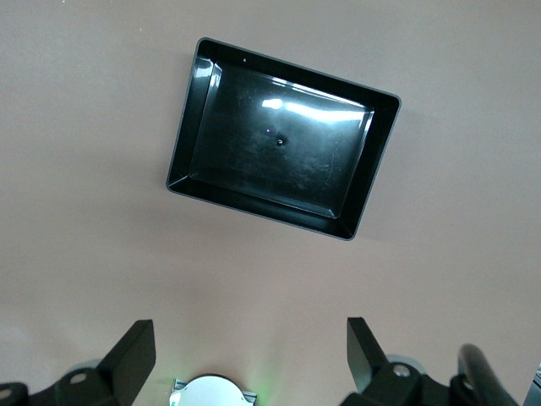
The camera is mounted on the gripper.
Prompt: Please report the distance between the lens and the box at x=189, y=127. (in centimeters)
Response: ~55.3 cm

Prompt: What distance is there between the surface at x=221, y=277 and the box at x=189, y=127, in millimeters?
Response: ~305 mm

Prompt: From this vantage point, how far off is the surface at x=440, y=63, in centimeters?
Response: ~57.3 cm

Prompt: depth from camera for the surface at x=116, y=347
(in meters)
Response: ~0.123 m

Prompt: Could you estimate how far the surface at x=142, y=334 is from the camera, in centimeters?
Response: ~13.5 cm

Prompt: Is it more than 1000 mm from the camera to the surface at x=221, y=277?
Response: No

